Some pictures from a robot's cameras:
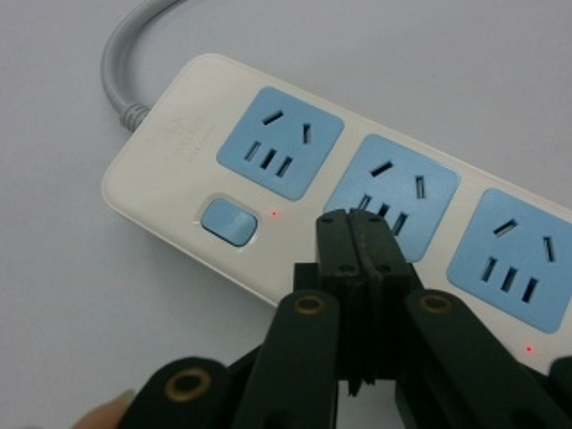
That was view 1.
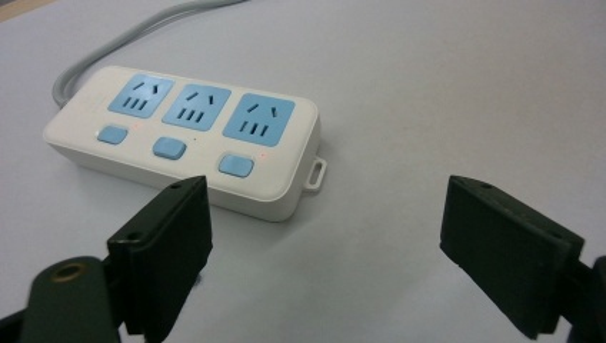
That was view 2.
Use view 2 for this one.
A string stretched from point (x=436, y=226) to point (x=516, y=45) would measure 6.8 inches.
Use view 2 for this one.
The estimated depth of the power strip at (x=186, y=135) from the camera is 7.1 inches.
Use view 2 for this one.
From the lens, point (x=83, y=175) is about 8.3 inches away.
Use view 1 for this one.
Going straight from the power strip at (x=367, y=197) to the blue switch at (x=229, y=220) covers 1.8 inches.
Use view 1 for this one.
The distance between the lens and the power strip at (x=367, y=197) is 4.8 inches.
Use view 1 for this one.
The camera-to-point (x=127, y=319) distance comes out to 6.0 inches.
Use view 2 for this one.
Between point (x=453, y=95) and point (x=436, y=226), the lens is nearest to point (x=436, y=226).
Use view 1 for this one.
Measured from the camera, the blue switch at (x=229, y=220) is 5.0 inches away.
